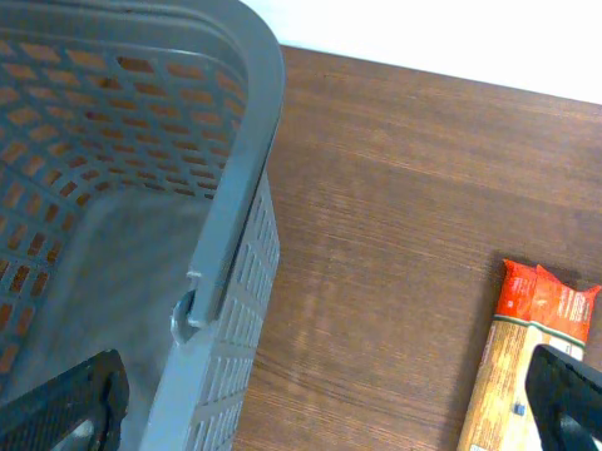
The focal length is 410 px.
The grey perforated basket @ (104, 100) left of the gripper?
yes
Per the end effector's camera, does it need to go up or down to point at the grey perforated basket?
up
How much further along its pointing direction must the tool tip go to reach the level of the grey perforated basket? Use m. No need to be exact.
about 0.25 metres
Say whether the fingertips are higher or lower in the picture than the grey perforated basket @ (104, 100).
lower
